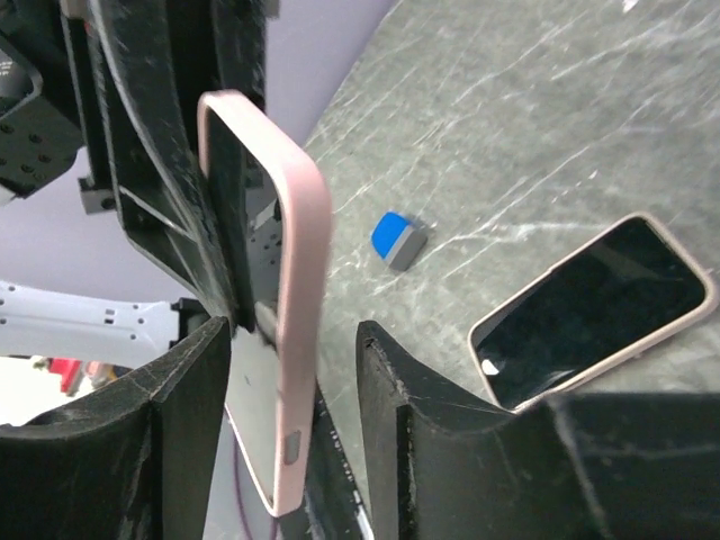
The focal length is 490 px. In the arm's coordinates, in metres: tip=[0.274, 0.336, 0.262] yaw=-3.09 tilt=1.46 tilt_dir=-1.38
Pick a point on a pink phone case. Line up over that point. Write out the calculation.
Pink phone case: at (279, 154)
Where the gripper would land: (294, 329)
Error right in the picture ≈ 0.041 m, after correcting for the viewing angle (in raw pixels, the point is left of the landing spot)
Error up in the picture ≈ 0.022 m
Picture right, in the arm's axes = (cos(yaw), sin(yaw)) = (cos(-3.09), sin(-3.09)) = (-0.999, -0.052)
Picture up, in the arm's axes = (-sin(yaw), cos(yaw)) = (0.052, -0.999)
Move = error right × picture right + error up × picture up = 0.041 × (-0.999, -0.052) + 0.022 × (0.052, -0.999) = (-0.040, -0.024) m
Target = tip + move = (0.274, 0.336) + (-0.040, -0.024) = (0.234, 0.312) m
Distance to move = √((-0.040)² + (-0.024)²) = 0.047 m
Lined up before moving (within 0.02 m)? 0.047 ≥ 0.02, so no
